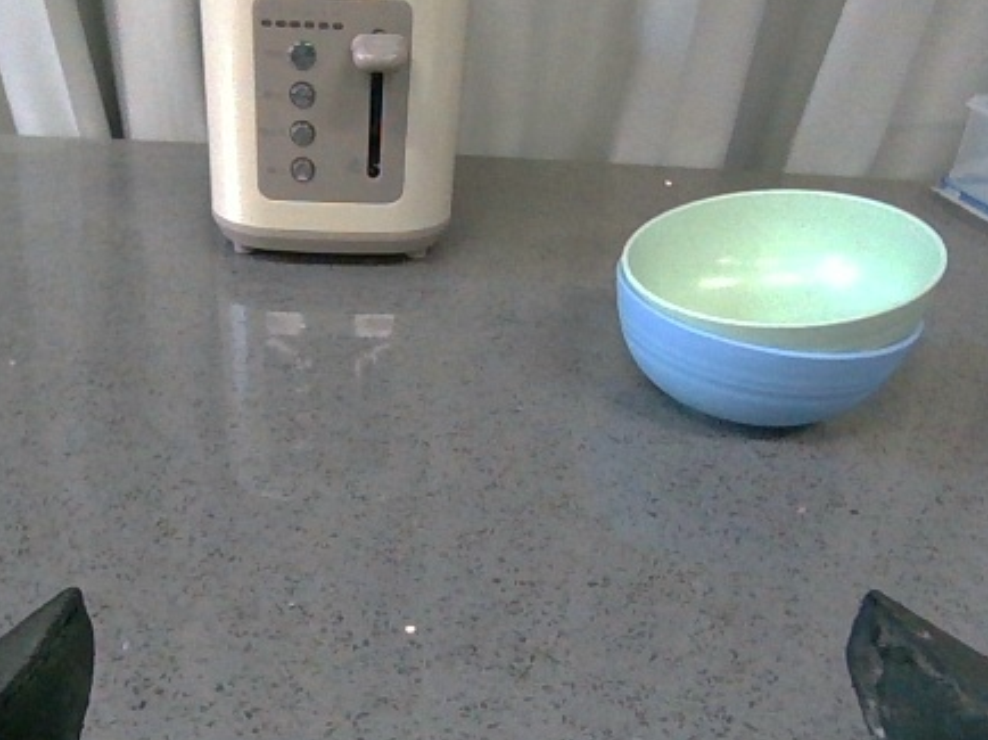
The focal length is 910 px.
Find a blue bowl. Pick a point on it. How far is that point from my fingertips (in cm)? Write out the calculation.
Where the fingertips would meet: pixel (457, 624), depth ≈ 10.2 cm
Blue bowl: pixel (745, 383), depth ≈ 38.0 cm
Ahead = object depth − fingertip depth = 38.0 − 10.2 = 27.8 cm
Right of the fingertips ≈ 14.6 cm
Down from the fingertips ≈ -4.2 cm
Straight-line distance = √(ahead² + right² + down²) = √(27.8² + 14.6² + (-4.2)²) = 31.7 cm
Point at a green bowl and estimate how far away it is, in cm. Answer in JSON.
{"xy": [784, 269], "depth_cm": 46.4}
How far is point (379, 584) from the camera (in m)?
0.32
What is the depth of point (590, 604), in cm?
31.8
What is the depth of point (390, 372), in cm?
45.3
